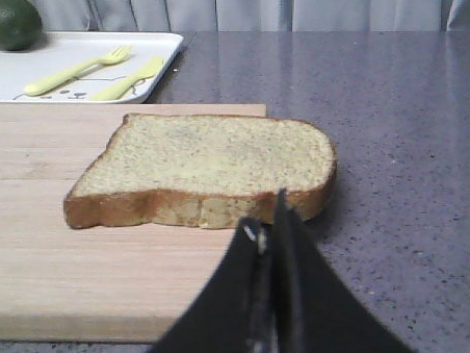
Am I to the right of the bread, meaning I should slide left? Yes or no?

Yes.

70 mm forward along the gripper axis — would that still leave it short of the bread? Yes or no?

Yes.

